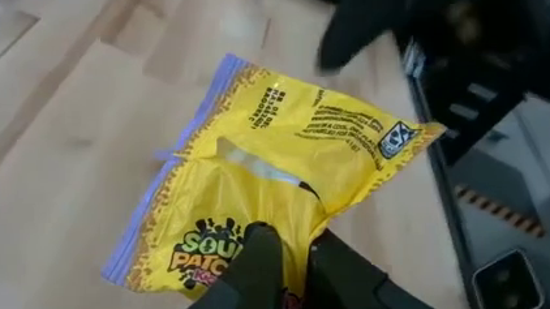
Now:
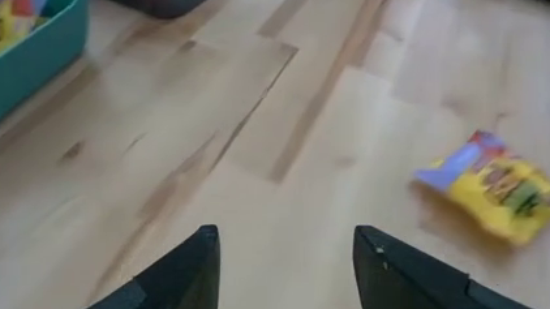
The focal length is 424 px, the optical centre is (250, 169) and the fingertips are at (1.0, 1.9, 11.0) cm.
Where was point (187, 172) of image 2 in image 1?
out of view
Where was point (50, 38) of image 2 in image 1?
out of view
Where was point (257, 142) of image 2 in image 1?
out of view
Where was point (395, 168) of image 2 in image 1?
[135, 149]
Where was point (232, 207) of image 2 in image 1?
out of view
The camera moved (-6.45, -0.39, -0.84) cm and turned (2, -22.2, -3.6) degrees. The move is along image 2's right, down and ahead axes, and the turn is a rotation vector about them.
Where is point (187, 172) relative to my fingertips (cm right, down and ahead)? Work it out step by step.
Same point in image 1: out of view, so can't triangulate
Depth by eye ≈ 26.9 cm
Right of the camera = (x - centre x) * depth / focal length = (187 - 250) * 26.9 / 424 = -4.0 cm
Down from the camera = (y - centre y) * depth / focal length = (172 - 169) * 26.9 / 424 = 0.2 cm
From the fingertips = (right, down, depth) - fingertips = (-4.0, 0.2, 26.9) - (1.0, 1.9, 11.0) = (-5.0, -1.7, 15.9) cm
Between the fingers? no
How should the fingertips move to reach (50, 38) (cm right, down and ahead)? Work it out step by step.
Same point in image 1: out of view, so can't triangulate
Depth by eye ≈ 28.1 cm
Right of the camera ≈ -13.4 cm
Down from the camera ≈ -8.8 cm
From the fingertips = (right, down, depth) - fingertips = (-13.4, -8.8, 28.1) - (1.0, 1.9, 11.0) = (-14.4, -10.7, 17.1) cm
Between the fingers? no
